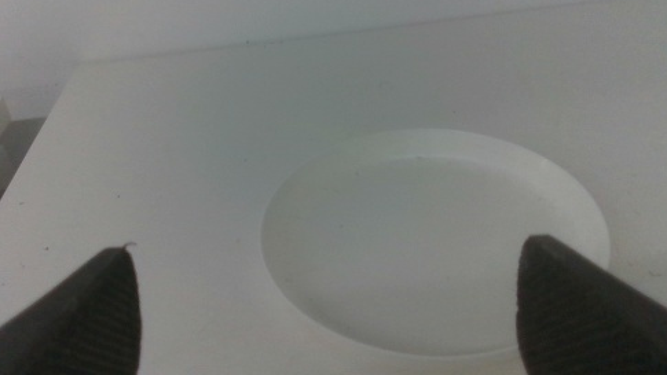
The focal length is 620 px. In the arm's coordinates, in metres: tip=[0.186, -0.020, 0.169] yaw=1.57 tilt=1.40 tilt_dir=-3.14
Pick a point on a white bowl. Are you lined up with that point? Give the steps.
White bowl: pixel (432, 239)
Spot straight below the gripper: below the image
Error right in the image ≈ 0.054 m
Error up in the image ≈ 0.176 m
Image right, in the arm's axes = (cos(yaw), sin(yaw)) = (cos(1.57), sin(1.57)) = (0.001, 1.000)
Image up, in the arm's axes = (-sin(yaw), cos(yaw)) = (-1.000, 0.001)
Move = error right * image right + error up * image up = 0.054 * (0.001, 1.000) + 0.176 * (-1.000, 0.001) = (-0.176, 0.054) m
Target = tip + move = (0.186, -0.020) + (-0.176, 0.054) = (0.010, 0.034) m
Length of the move = sqrt((-0.176)^2 + 0.054^2) = 0.184 m
Lined up (within 0.02 m)? 0.184 >= 0.02, so no
